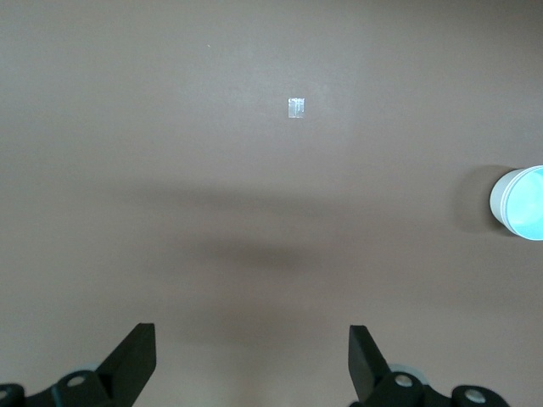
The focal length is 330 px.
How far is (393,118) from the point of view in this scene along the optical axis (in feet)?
1.745

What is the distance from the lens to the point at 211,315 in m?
0.601

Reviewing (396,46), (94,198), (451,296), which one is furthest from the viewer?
(451,296)

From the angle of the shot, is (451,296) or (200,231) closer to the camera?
(200,231)

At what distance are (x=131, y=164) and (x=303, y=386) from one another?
52.4cm

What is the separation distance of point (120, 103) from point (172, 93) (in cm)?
8.4

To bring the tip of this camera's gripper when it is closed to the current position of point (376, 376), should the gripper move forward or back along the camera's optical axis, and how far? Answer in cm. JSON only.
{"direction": "back", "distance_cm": 5.1}

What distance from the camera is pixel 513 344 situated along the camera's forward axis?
2.086ft

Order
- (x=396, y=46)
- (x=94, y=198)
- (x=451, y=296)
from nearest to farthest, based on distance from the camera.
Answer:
(x=396, y=46) < (x=94, y=198) < (x=451, y=296)

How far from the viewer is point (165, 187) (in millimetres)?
545

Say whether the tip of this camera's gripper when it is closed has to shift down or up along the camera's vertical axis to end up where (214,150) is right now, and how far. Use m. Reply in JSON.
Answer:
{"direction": "up", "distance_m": 0.154}

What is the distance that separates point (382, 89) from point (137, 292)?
0.543 metres

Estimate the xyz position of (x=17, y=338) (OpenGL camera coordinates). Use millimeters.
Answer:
(-472, -242, -599)

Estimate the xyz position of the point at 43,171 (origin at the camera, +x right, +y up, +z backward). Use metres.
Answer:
(-0.377, 0.058, -0.533)

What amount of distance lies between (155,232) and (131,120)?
0.615 feet

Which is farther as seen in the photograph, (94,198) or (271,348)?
(271,348)

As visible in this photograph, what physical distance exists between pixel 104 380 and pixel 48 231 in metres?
0.551

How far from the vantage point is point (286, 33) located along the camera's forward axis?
498 millimetres

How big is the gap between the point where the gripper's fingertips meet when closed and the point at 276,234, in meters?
0.406

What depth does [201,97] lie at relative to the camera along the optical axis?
51.5 centimetres

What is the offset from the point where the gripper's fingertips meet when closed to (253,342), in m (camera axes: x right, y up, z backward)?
(-0.029, -0.192, -0.452)

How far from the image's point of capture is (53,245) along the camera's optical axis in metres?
0.562

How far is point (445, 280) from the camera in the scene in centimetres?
60.0

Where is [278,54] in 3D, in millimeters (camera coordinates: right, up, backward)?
(7, 235, -505)

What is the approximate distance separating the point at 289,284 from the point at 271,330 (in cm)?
9.8

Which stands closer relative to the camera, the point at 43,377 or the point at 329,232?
the point at 329,232

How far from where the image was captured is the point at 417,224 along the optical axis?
0.574 m
